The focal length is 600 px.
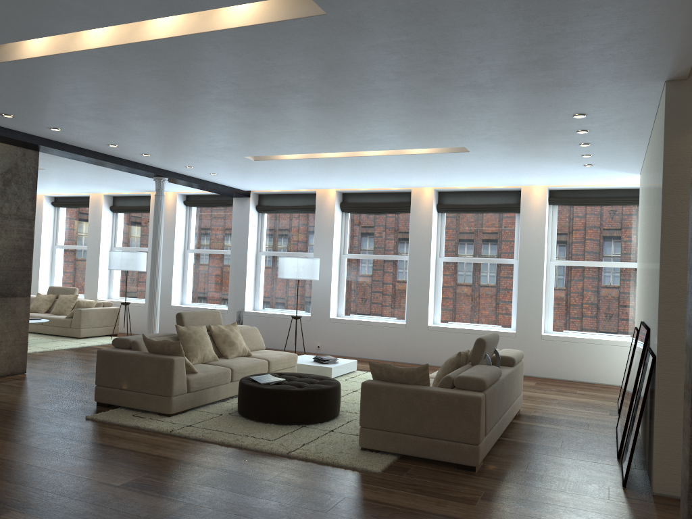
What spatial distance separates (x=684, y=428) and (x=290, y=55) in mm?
3284

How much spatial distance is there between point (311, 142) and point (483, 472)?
4.09 m

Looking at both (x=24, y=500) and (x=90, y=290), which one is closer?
(x=24, y=500)

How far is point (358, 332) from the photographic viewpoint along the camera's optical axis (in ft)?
35.0

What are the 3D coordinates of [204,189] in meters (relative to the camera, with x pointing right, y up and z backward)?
(-2.56, 1.26, -10.83)

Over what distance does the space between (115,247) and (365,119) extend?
938 centimetres

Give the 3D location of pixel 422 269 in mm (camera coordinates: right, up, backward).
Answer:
(1299, -167, -10237)

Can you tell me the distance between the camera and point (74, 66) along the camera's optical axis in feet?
15.3

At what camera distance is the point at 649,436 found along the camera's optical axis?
4.80 metres

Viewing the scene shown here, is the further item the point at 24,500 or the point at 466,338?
the point at 466,338

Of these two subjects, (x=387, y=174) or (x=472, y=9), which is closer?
(x=472, y=9)

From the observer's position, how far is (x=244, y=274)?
11682mm

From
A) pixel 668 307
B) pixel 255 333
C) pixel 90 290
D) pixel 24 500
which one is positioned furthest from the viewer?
pixel 90 290

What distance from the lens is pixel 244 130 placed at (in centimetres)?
652

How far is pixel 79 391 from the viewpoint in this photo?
22.5ft

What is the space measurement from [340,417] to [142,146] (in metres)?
4.28

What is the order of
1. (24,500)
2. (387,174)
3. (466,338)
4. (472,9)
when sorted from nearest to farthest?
(472,9), (24,500), (387,174), (466,338)

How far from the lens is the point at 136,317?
12714 millimetres

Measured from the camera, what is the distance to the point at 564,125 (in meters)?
5.73

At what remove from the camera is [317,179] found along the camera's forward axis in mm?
9723

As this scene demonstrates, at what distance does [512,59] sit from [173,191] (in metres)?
9.31

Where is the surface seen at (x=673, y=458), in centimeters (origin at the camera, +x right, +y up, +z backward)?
(233, -142, -426)

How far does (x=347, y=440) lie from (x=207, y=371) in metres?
1.91
